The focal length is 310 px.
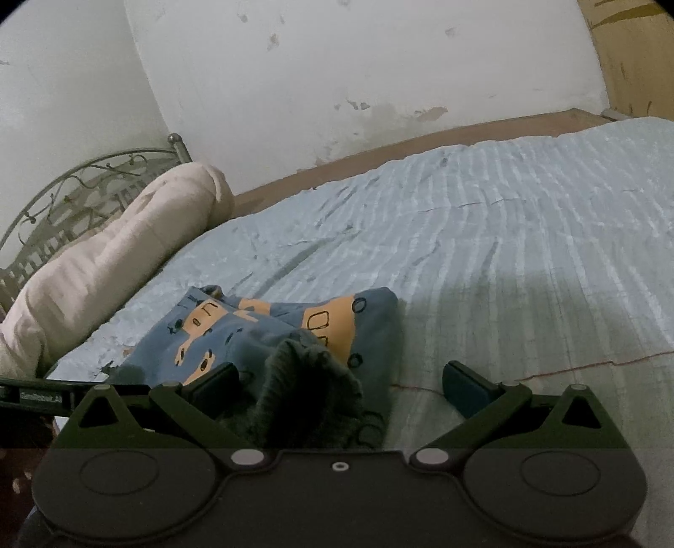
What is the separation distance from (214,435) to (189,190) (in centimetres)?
96.3

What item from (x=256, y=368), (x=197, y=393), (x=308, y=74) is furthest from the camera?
(x=308, y=74)

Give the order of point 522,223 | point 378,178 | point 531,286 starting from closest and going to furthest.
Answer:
point 531,286 → point 522,223 → point 378,178

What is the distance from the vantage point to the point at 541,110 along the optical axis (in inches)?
35.97

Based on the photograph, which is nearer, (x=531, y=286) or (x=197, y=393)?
(x=197, y=393)

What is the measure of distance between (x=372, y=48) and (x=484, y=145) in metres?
1.011

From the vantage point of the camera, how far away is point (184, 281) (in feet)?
1.552

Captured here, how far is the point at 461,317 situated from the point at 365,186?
36.4 cm

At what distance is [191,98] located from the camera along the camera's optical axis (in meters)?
1.472

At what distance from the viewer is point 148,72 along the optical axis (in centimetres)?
142.5

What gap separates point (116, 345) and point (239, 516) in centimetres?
43.8

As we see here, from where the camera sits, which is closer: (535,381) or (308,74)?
(535,381)

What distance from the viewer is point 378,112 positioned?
1.209 meters

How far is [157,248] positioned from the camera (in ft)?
2.247

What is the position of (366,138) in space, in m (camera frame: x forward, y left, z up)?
(1.304, -0.111, 0.685)

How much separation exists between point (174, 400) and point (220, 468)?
0.034 meters

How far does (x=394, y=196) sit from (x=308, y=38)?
1256 mm

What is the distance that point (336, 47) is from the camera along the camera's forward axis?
1075 mm

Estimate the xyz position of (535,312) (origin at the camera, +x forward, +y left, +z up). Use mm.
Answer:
(134, -96, -11)

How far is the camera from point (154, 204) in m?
0.733

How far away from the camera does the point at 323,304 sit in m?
0.190

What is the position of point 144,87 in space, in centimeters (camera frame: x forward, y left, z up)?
(144.6, 130.9, 133.3)
